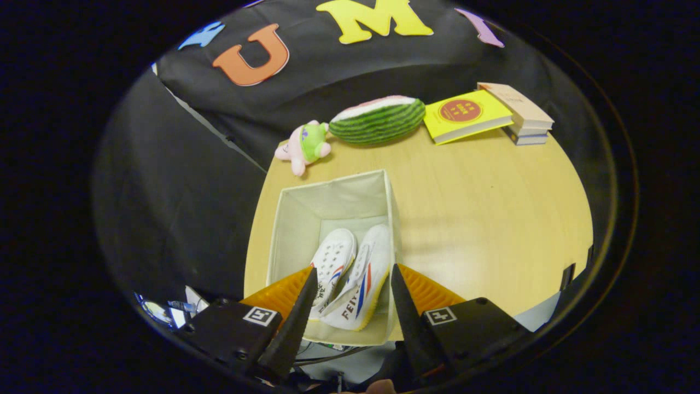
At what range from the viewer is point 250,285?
0.40 m

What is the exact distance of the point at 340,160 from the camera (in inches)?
21.70

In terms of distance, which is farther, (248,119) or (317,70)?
(248,119)

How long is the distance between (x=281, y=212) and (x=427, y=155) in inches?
15.59

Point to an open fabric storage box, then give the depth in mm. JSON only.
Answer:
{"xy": [333, 191], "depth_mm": 300}

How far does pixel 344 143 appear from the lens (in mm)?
596

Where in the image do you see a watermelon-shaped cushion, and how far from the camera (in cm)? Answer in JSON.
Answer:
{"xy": [378, 120], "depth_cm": 42.6}

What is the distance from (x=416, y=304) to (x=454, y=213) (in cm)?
30.4

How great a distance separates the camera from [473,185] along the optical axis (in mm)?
349

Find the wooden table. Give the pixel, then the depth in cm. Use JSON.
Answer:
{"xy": [482, 219], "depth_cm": 30.1}

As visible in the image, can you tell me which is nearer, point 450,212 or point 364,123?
point 450,212

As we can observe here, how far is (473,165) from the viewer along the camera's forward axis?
0.38 m

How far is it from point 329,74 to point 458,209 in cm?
65.5

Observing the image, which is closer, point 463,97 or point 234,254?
point 463,97

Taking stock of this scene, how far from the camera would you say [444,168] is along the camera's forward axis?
402mm

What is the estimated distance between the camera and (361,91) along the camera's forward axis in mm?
555

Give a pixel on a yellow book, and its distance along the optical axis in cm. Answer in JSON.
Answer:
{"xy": [465, 115], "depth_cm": 37.1}

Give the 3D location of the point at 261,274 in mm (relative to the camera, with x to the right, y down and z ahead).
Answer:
(-273, 253, 418)

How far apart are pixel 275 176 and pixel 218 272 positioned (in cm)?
78.5

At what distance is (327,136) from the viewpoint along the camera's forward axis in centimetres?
65.8

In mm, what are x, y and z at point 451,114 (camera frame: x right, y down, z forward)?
(284, -284, 400)
